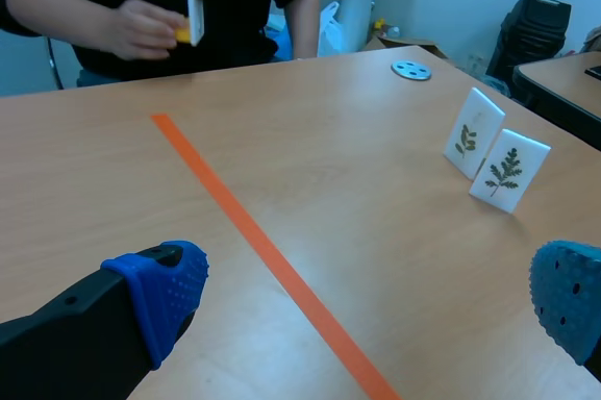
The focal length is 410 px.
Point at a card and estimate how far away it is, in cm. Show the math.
Position in the image: (480, 120)
Endpoints: (456, 165), (489, 100)
Span in the image = sqrt((489 - 456)^2 + (165 - 100)^2) = 73 px
True span ≈ 9.1 cm
Distance = focal length * true span / span in the image = 410 * 9.1 / 73 = 51.1 cm
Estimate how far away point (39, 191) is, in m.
0.39
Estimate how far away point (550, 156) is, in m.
0.62
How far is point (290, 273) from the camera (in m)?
0.37
